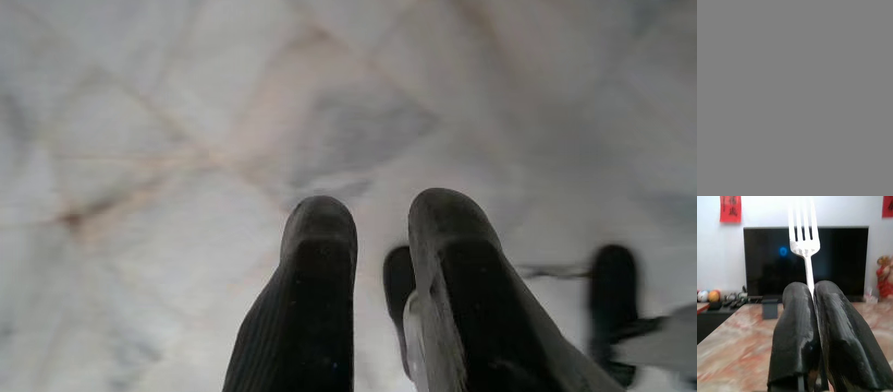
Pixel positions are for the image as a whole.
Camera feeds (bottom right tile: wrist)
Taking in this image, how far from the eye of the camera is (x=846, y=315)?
64 mm

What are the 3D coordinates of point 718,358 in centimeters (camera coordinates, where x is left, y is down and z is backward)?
(19.8, 16.8, -41.6)

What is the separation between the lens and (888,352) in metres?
0.44

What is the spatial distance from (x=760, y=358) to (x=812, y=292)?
0.37m

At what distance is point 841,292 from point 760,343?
1.490 ft

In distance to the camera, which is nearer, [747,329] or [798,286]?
[798,286]

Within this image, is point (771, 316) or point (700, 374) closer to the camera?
point (700, 374)

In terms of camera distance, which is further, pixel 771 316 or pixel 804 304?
pixel 771 316

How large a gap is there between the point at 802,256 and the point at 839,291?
56 mm

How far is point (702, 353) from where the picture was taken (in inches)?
17.46

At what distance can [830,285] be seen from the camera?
0.08 metres

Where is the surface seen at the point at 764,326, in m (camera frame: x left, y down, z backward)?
(0.116, 0.124, -0.613)

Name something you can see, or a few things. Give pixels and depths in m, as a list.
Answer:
- fork (804, 241): 0.127 m

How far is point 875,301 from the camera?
1489 mm

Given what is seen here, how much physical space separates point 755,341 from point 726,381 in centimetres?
17.3

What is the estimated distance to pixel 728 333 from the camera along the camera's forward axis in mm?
564

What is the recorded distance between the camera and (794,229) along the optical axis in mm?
141

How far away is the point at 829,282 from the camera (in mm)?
89
